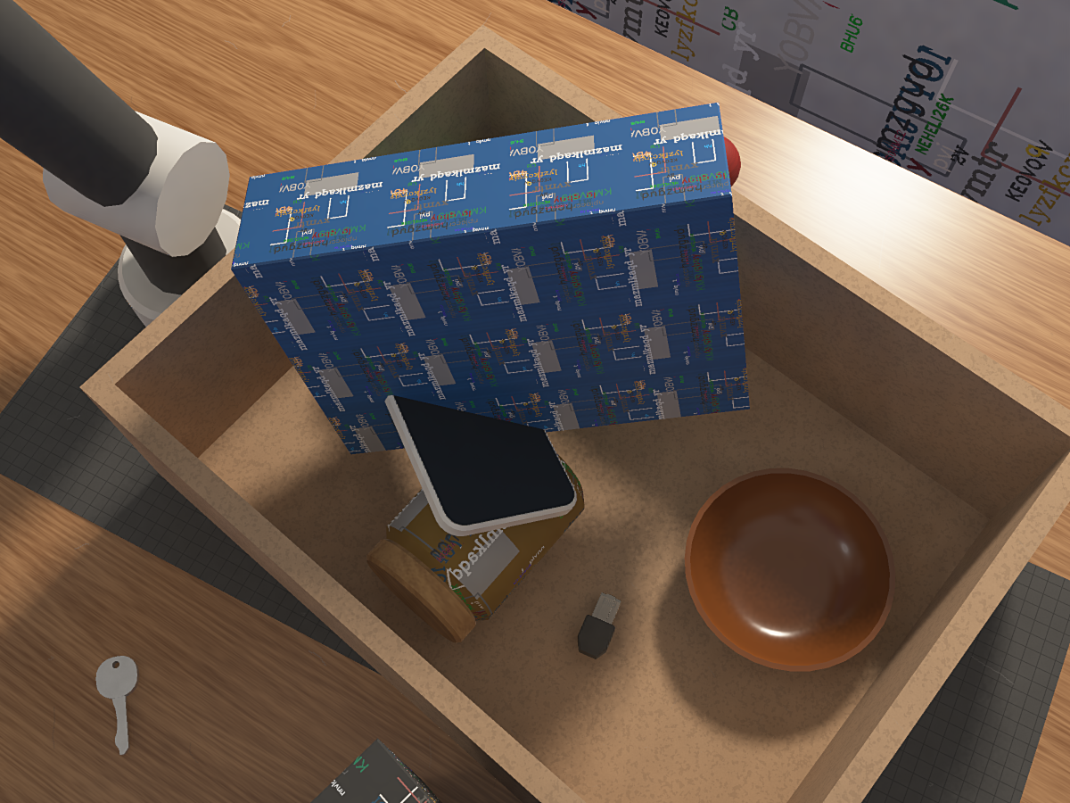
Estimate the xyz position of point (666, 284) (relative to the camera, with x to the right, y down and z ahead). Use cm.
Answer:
(5.7, -5.1, 48.3)

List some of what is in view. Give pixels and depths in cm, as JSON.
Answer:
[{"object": "plug", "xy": [598, 627], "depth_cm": 60.0}, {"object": "bowl", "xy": [790, 569], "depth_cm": 62.1}]

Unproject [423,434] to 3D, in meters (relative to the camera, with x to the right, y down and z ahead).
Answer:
(-0.054, 0.016, 0.544)

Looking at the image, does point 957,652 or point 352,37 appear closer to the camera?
point 957,652

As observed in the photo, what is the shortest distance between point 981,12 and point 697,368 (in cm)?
50.7

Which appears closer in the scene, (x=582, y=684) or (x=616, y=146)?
(x=616, y=146)

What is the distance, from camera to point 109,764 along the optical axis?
23.30 inches

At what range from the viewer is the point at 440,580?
558 mm

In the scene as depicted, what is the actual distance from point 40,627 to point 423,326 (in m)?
0.300

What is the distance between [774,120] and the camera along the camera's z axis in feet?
2.487

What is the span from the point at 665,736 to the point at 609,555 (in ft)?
0.337

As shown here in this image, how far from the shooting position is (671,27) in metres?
1.064

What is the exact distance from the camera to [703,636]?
610 mm

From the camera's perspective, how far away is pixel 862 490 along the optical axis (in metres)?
0.644

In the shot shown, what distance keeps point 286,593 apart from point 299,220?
0.787 feet

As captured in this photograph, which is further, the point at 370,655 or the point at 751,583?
the point at 751,583

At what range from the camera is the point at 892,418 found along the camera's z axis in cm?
62.7

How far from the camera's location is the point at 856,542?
0.616 meters
